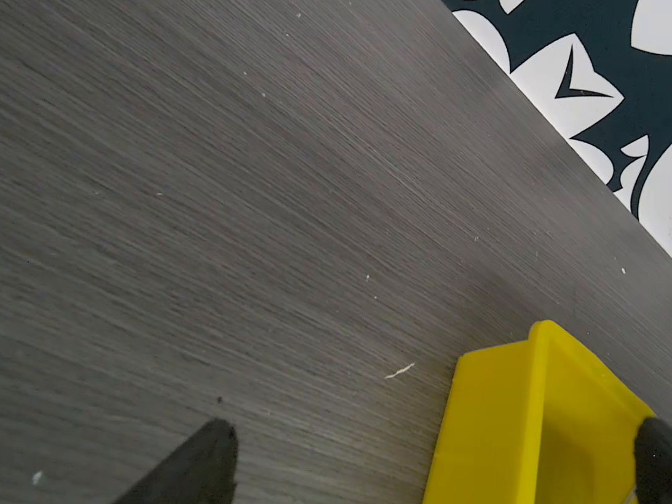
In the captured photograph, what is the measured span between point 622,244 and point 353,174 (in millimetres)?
424

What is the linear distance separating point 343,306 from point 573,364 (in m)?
0.142

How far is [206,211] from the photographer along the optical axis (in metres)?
0.226

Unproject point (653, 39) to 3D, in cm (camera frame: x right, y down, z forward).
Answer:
(33.8, -21.3, 36.5)

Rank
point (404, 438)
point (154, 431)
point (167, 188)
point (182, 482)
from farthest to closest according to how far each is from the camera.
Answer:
point (404, 438)
point (167, 188)
point (154, 431)
point (182, 482)

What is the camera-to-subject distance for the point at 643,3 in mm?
346

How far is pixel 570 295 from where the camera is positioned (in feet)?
1.255

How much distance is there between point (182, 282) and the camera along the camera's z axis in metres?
0.212

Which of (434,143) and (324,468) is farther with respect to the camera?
(434,143)

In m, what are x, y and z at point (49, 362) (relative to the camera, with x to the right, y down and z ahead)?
(-0.102, 0.037, 0.184)

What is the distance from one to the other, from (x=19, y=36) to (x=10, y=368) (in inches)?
5.17

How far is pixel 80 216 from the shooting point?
200 millimetres

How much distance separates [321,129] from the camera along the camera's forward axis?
27.7 cm

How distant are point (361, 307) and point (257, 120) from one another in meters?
0.121

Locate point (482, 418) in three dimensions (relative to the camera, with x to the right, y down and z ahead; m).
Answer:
(0.084, 0.087, 0.228)

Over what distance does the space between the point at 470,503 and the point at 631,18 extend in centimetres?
44.8

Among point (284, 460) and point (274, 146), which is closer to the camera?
point (284, 460)

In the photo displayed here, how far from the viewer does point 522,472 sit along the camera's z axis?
0.611 feet

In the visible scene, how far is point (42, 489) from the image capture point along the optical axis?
0.576 ft

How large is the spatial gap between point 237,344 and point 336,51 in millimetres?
206

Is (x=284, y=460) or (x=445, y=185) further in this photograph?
(x=445, y=185)

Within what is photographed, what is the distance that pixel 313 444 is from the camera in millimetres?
222

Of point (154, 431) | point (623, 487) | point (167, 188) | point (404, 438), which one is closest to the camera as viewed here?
point (154, 431)
